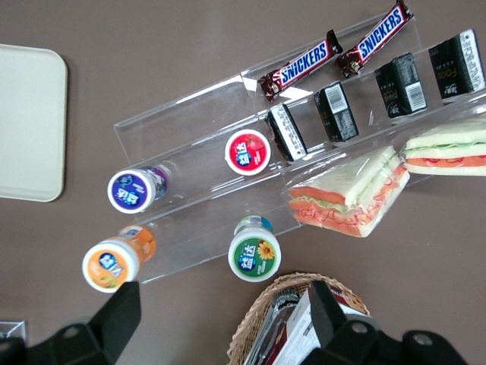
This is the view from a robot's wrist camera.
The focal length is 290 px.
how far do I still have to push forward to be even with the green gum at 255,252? 14.4 cm
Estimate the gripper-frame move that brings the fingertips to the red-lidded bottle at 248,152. right: 1.1 cm, up: 6.4 cm, forward: 20.5 cm
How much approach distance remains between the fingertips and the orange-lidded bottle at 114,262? 14.3 cm
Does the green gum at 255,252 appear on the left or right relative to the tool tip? right
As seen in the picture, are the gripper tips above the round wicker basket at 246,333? yes
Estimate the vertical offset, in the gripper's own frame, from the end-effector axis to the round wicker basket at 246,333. down: 26.0 cm
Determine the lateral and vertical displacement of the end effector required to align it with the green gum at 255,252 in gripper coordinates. right: 1.8 cm, down: 3.7 cm
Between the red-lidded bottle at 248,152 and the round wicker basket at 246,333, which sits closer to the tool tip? the red-lidded bottle
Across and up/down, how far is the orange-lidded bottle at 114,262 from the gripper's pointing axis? left: 12.9 cm, down: 4.9 cm
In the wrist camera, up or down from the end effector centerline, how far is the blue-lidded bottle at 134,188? up: 2.0 cm
